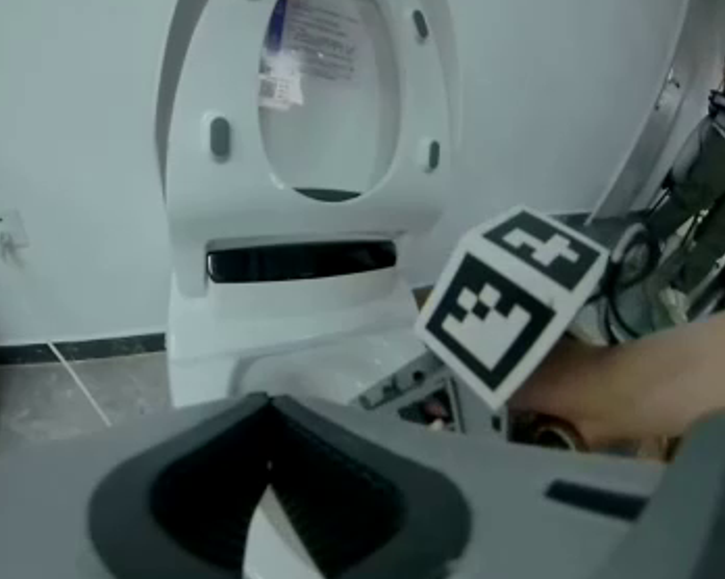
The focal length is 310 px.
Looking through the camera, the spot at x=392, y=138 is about 41.7 cm away.
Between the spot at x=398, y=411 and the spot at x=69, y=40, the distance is 55.7 cm.
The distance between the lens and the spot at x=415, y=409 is 21.3 cm.
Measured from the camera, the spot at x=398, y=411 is 22.0 cm away.
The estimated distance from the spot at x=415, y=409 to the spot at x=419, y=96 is 37.8 cm.
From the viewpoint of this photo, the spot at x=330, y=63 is 35.4 cm away.
